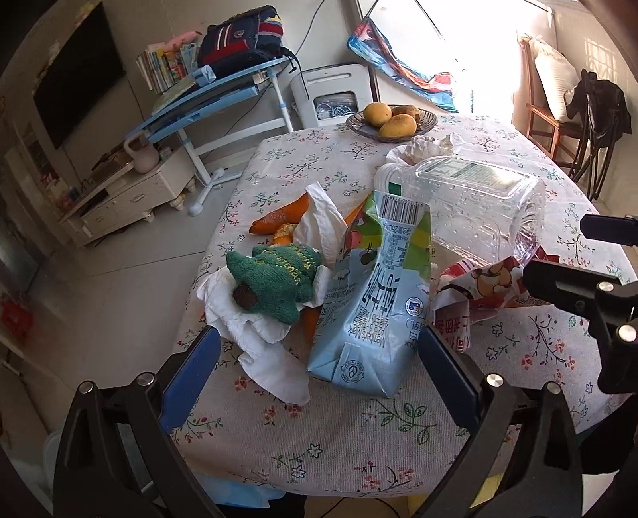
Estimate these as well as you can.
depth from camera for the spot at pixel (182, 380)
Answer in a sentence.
That's 2.7 inches.
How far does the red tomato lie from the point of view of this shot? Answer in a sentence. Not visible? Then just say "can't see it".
can't see it
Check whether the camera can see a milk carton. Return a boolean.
True
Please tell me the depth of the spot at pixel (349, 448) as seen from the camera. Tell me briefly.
4.4 inches or so.
